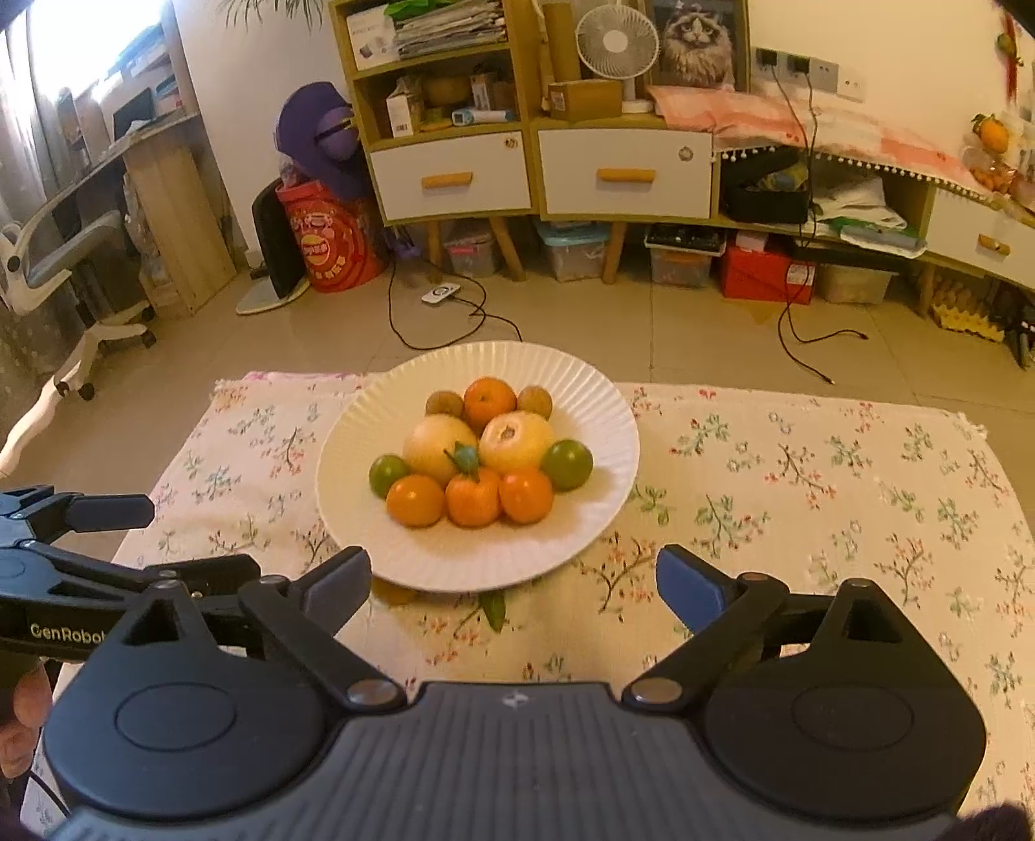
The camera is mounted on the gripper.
Q: Would lifting the floral cloth near (814, 491) straight up in the picture leave it on the left side of the image?
A) no
B) yes
A: A
Q: Would the green leaf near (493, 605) have a smaller row number than the green tomato near (566, 462) in an image array where row 0 is the top?
A) yes
B) no
A: B
